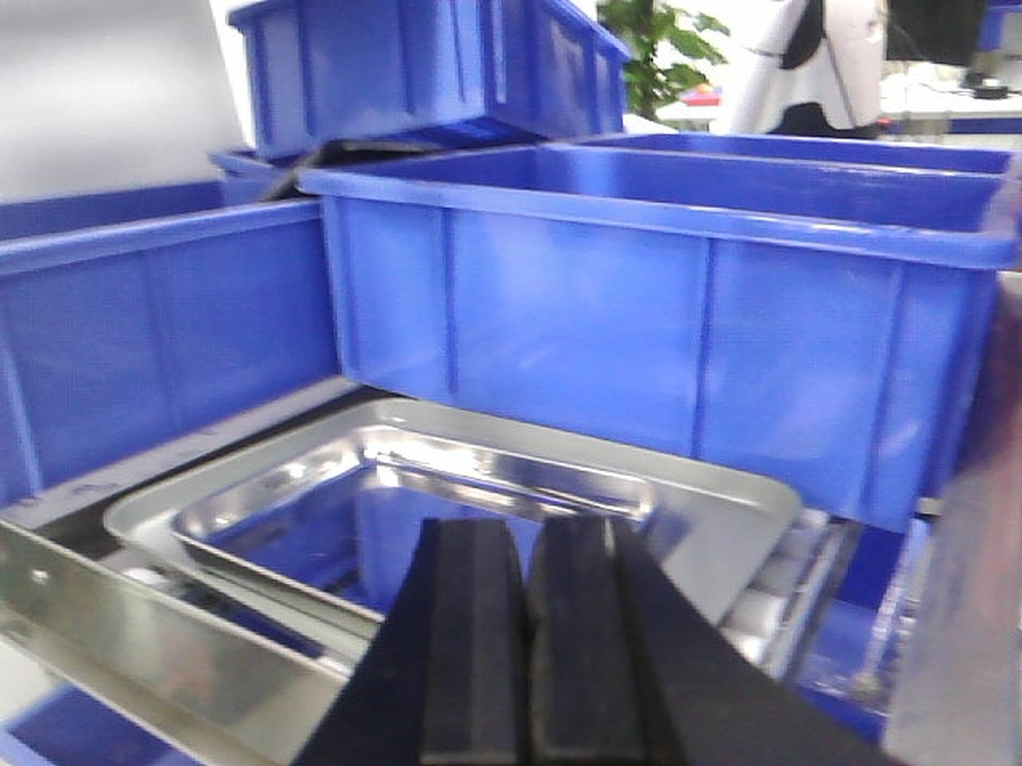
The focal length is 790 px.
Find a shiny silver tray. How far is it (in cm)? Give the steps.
Position in the image: (307, 517)
Edges: (107, 516), (800, 507)
Span in pixels = sqrt((800 - 107)^2 + (516 - 507)^2) = 693 px
Actual span ≈ 39.5 cm
Depth = focal length * actual span / span in pixels = 790 * 39.5 / 693 = 45.0 cm
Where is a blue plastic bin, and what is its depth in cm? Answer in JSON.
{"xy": [449, 72], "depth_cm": 80.5}
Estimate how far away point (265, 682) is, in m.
0.339
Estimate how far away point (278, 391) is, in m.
0.659
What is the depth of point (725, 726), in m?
0.067
